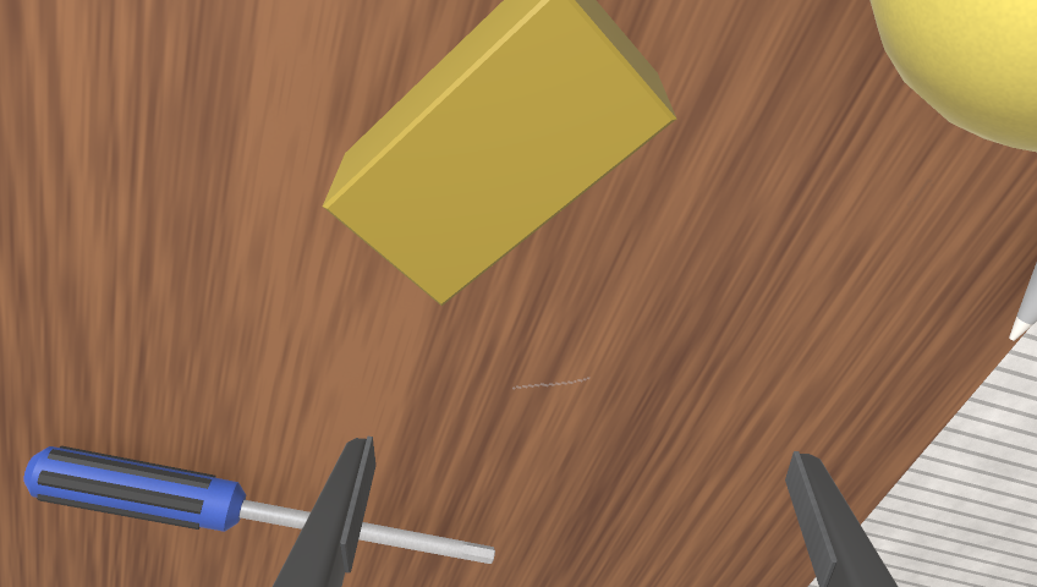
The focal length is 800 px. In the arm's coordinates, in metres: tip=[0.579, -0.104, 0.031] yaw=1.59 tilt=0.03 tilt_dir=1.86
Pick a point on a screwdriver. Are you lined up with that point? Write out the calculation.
Screwdriver: pixel (190, 499)
Going straight down, the gripper lands at: (563, 254)
Error right in the picture ≈ -0.102 m
Error up in the picture ≈ -0.076 m
Picture right, in the arm's axes = (cos(yaw), sin(yaw)) = (cos(1.59), sin(1.59)) = (-0.019, 1.000)
Picture up, in the arm's axes = (-sin(yaw), cos(yaw)) = (-1.000, -0.019)
Move = error right × picture right + error up × picture up = -0.102 × (-0.019, 1.000) + (-0.076) × (-1.000, -0.019) = (0.078, -0.101) m
Goal = tip + move = (0.579, -0.104) + (0.078, -0.101) = (0.657, -0.205) m
Length of the move = √(0.078² + (-0.101)²) = 0.128 m
Lined up (within 0.02 m)? 0.128 ≥ 0.02, so no
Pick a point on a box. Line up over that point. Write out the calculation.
Box: pixel (498, 141)
Going straight down, the gripper lands at: (563, 254)
Error right in the picture ≈ -0.015 m
Error up in the picture ≈ 0.040 m
Picture right, in the arm's axes = (cos(yaw), sin(yaw)) = (cos(1.59), sin(1.59)) = (-0.019, 1.000)
Picture up, in the arm's axes = (-sin(yaw), cos(yaw)) = (-1.000, -0.019)
Move = error right × picture right + error up × picture up = -0.015 × (-0.019, 1.000) + 0.040 × (-1.000, -0.019) = (-0.040, -0.016) m
Goal = tip + move = (0.579, -0.104) + (-0.040, -0.016) = (0.539, -0.120) m
Length of the move = √((-0.040)² + (-0.016)²) = 0.043 m
Lined up before moving (within 0.02 m)? 0.043 ≥ 0.02, so no
